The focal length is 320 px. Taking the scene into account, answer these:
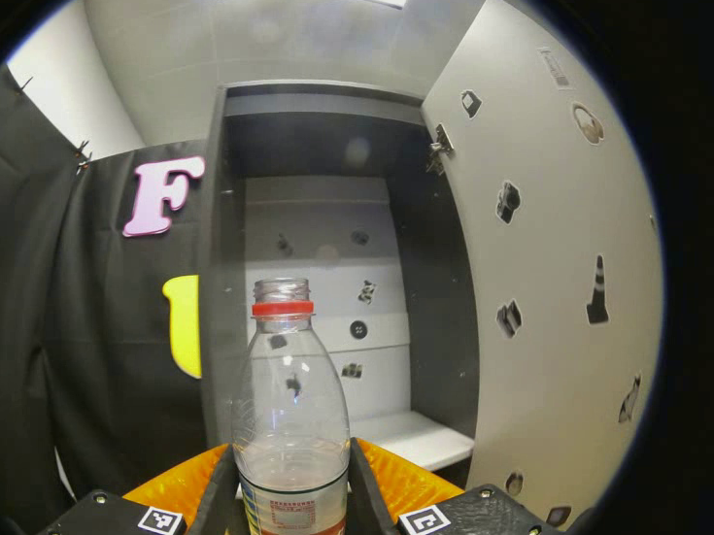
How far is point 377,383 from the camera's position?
0.618 metres

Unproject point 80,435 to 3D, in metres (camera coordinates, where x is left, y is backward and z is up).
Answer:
(0.772, -0.488, -0.549)

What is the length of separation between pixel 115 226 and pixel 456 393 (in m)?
1.040

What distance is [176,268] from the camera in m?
0.756

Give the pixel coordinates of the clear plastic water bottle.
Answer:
(291,426)

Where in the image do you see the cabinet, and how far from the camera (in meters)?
[343, 261], 0.644 meters

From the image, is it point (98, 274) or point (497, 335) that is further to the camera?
point (98, 274)

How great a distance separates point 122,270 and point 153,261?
4.17 inches

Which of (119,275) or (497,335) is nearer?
(497,335)

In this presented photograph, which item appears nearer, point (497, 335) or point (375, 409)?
point (497, 335)

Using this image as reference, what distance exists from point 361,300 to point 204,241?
1.249 ft

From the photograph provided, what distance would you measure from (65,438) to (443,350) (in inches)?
42.37

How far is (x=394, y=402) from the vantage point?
2.041ft

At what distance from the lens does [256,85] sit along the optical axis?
41.1 centimetres

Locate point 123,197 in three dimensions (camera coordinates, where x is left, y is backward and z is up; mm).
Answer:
(750, -792, 293)

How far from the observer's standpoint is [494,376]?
361 mm

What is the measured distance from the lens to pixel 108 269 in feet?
2.282

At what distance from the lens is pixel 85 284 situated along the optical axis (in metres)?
0.649

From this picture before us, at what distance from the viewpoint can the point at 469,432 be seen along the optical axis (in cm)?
38.7
